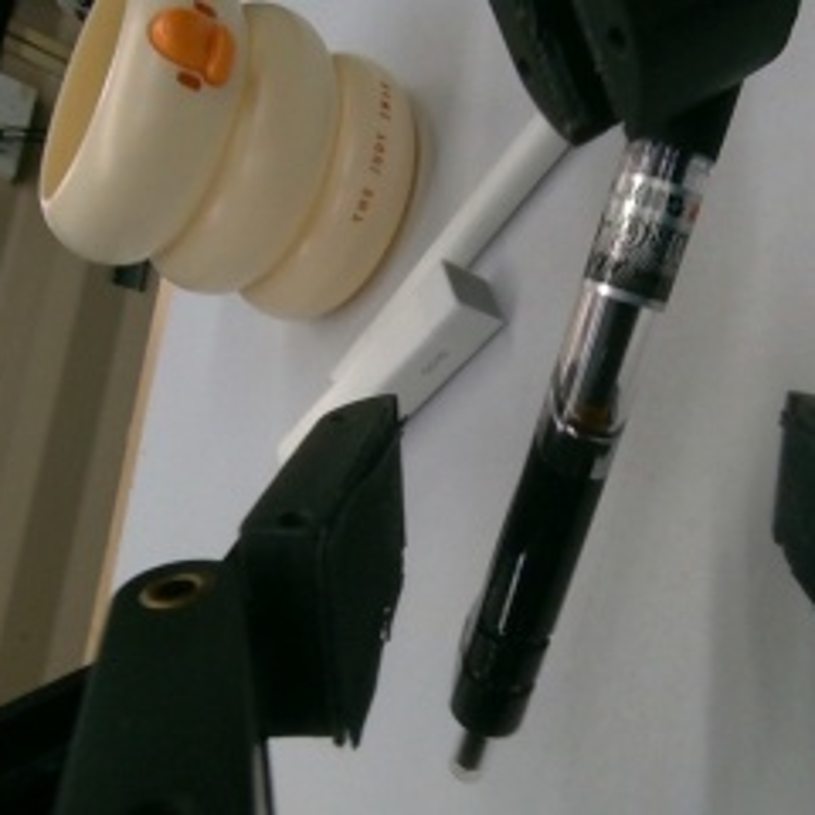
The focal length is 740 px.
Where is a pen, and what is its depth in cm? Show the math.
Position in the image: (653, 198)
Endpoints: (540, 413), (617, 439)
Size in pixels = √((617 - 540)² + (439 - 413)²) = 81 px
Actual size ≈ 1.1 cm
Distance = focal length × actual size / size in pixels = 740 × 1.1 / 81 = 10.0 cm
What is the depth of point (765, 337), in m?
0.154
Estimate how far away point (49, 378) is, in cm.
137.2
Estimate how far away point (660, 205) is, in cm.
9.2
